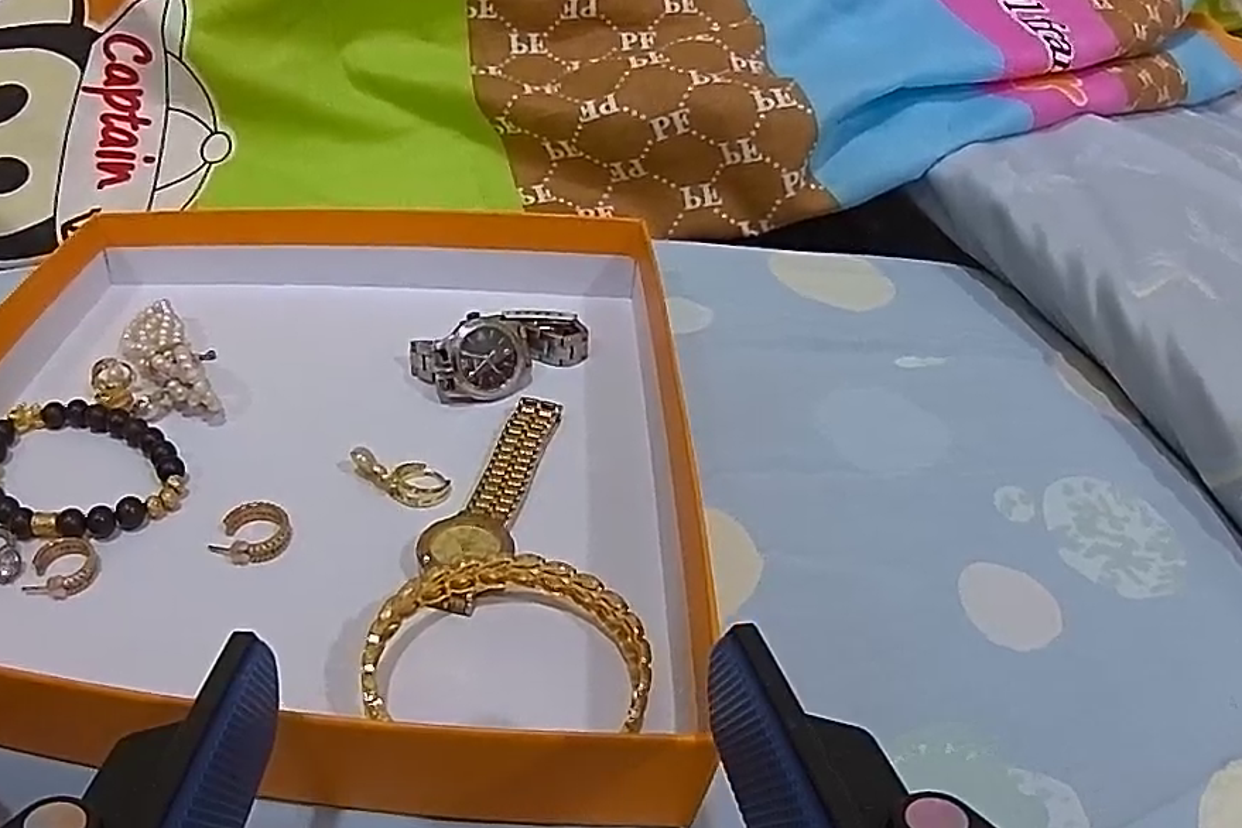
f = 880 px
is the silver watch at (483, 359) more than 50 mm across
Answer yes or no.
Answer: no
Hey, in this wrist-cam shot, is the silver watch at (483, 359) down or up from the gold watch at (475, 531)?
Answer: up
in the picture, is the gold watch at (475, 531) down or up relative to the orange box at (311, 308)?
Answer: down
